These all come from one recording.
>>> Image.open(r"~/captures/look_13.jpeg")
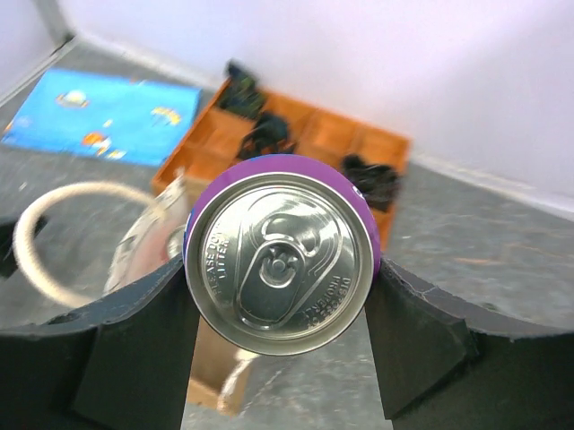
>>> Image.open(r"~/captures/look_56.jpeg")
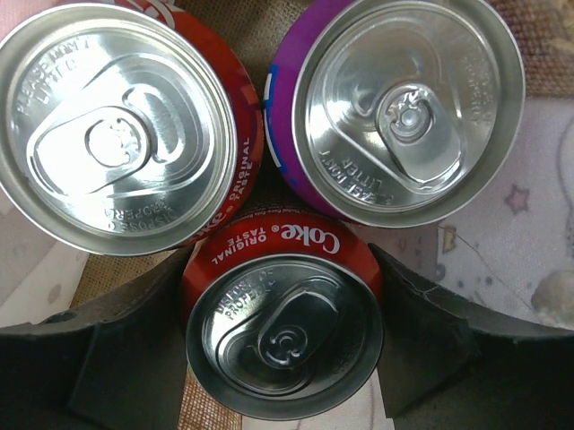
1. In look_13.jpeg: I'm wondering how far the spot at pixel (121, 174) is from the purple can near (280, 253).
I get 53.5 cm.
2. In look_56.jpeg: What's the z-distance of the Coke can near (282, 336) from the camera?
Close to 9.2 cm.
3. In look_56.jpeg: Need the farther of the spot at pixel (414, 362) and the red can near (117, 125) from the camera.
The spot at pixel (414, 362) lies farther out.
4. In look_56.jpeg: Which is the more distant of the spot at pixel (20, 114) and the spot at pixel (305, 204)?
The spot at pixel (305, 204), by depth.
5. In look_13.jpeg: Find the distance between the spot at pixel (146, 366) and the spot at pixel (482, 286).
55.8 cm
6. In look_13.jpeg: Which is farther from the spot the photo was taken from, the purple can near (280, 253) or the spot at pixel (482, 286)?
The more distant is the spot at pixel (482, 286).
